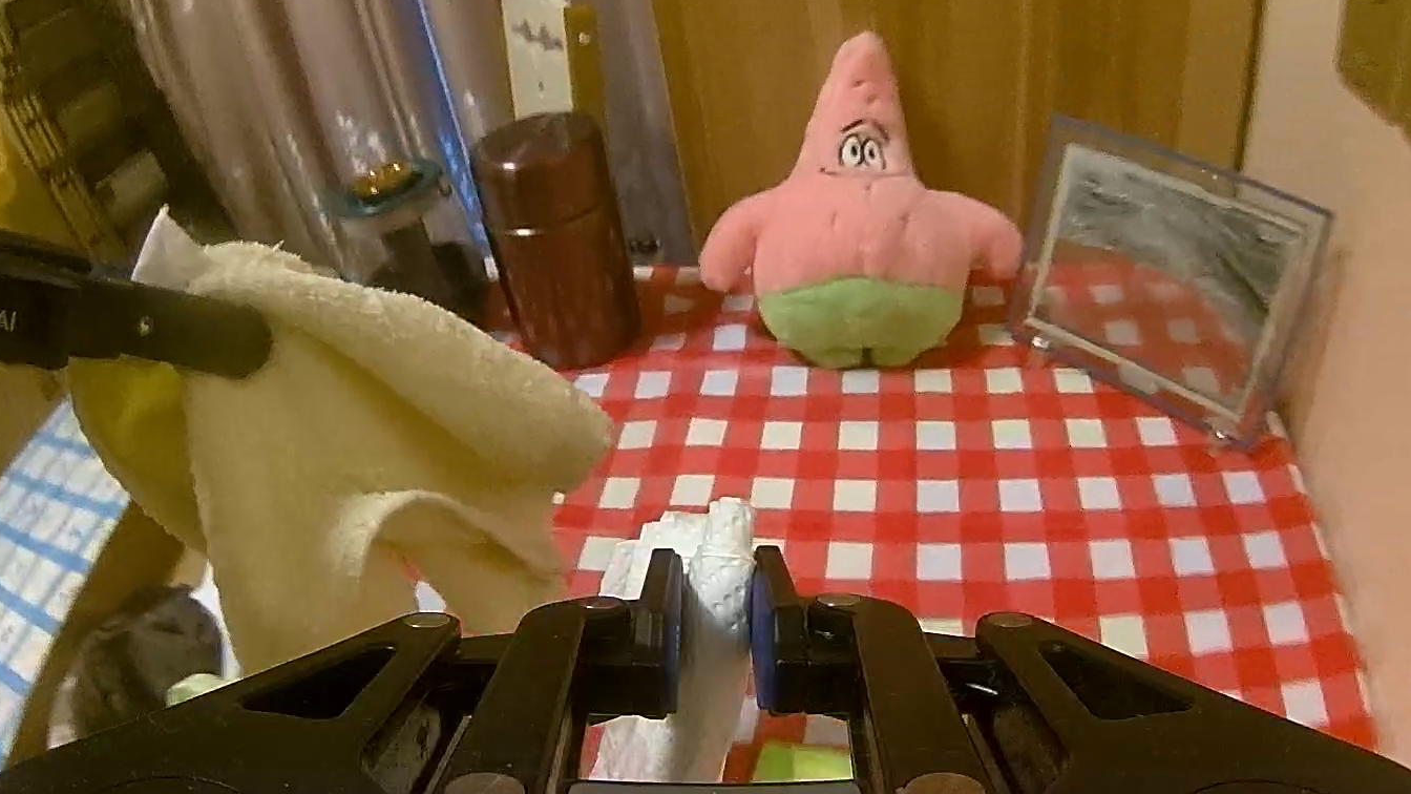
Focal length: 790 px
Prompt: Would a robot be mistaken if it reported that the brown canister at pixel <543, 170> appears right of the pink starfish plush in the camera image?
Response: Yes

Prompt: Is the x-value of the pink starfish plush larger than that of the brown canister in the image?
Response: Yes

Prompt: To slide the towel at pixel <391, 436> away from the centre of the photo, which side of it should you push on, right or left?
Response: Right

